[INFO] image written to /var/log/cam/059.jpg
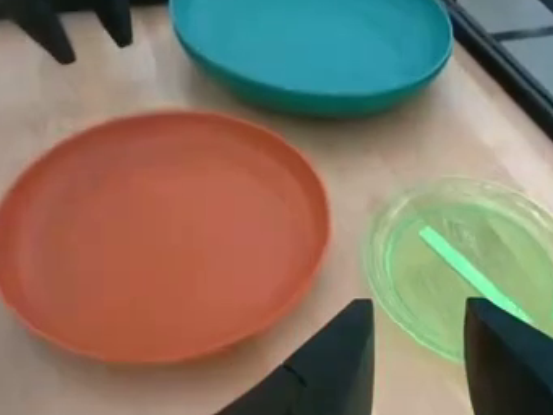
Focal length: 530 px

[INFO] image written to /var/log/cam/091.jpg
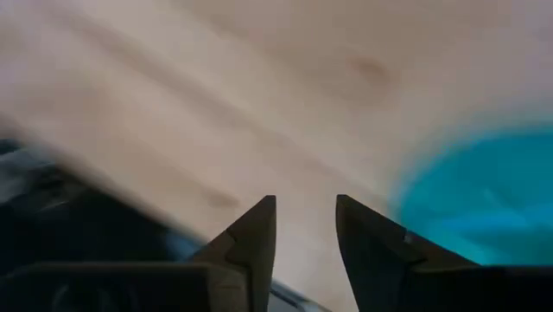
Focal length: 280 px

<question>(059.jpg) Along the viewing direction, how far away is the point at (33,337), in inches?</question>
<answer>12.4</answer>
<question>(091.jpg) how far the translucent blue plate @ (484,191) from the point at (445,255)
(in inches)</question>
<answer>6.3</answer>
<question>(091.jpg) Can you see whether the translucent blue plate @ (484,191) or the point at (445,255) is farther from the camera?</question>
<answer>translucent blue plate @ (484,191)</answer>
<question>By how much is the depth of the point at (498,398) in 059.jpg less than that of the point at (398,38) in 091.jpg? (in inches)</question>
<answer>2.8</answer>
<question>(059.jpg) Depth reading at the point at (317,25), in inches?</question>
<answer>20.6</answer>
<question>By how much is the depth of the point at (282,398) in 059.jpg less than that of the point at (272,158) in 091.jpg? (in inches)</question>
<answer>6.8</answer>
